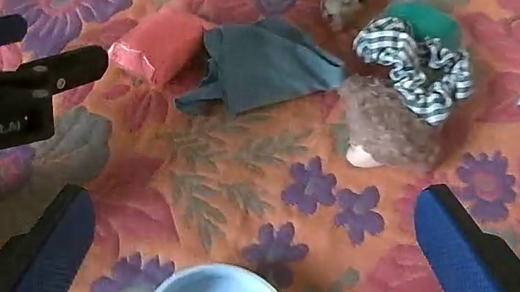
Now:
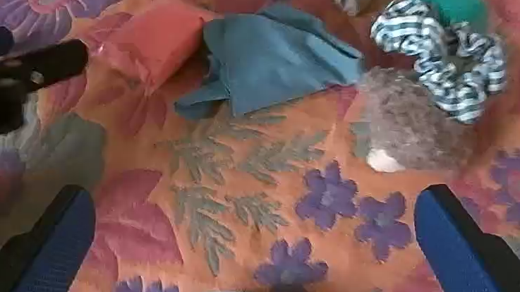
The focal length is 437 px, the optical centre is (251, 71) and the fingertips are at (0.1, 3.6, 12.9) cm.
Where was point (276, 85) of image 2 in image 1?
[267, 88]
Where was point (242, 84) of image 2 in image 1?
[236, 86]
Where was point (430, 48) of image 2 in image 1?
[404, 59]
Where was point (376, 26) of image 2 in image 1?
[357, 39]
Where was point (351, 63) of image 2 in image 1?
[334, 71]
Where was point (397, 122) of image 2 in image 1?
[372, 121]
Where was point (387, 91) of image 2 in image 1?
[364, 94]
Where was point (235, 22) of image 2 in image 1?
[232, 31]
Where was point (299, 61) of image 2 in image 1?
[288, 68]
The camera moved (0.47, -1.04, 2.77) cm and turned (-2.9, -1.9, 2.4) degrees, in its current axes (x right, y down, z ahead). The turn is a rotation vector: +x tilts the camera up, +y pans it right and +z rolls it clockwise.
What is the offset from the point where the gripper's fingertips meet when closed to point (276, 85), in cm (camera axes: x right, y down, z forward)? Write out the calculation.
Same point in image 1: (267, 88)
Lens distortion: small
Corrected for the turn = (267, 88) rotated by (2.9, 1.9, -2.4) degrees = (282, 65)
Parallax in y = 65 - 85 = -20 px
Pixels from centre = 65 - 71 = -6 px
Depth = (focal length * move down - pixels from centre * move ahead) / parallax = (437 * (-1.04) - (-6) * 2.77) / (-20) = (-454.48 - (-16.62)) / (-20) = -437.86 / (-20) = 21.9 cm
Right of the camera = (x - centre x) * depth / focal length = (276 - 251) * 21.9 / 437 = 1.3 cm
Down from the camera = (y - centre y) * depth / focal length = (85 - 71) * 21.9 / 437 = 0.7 cm
From the fingertips = (right, down, depth) - fingertips = (1.3, 0.7, 21.9) - (0.1, 3.6, 12.9) = (1.2, -2.9, 9.0) cm
Between the fingers? no
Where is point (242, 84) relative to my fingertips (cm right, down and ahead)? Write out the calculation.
Same point in image 1: (236, 86)
Lens distortion: small
Corrected for the turn = (236, 86) rotated by (2.9, 1.9, -2.4) degrees = (251, 64)
Parallax in y = 64 - 84 = -20 px
Pixels from centre = 64 - 71 = -7 px
Depth = (focal length * move down - pixels from centre * move ahead) / parallax = (437 * (-1.04) - (-7) * 2.77) / (-20) = (-454.48 - (-19.39)) / (-20) = -435.09 / (-20) = 21.8 cm
Right of the camera = (x - centre x) * depth / focal length = (242 - 251) * 21.8 / 437 = -0.4 cm
Down from the camera = (y - centre y) * depth / focal length = (84 - 71) * 21.8 / 437 = 0.6 cm
From the fingertips = (right, down, depth) - fingertips = (-0.4, 0.6, 21.8) - (0.1, 3.6, 12.9) = (-0.5, -3.0, 8.9) cm
Between the fingers? no
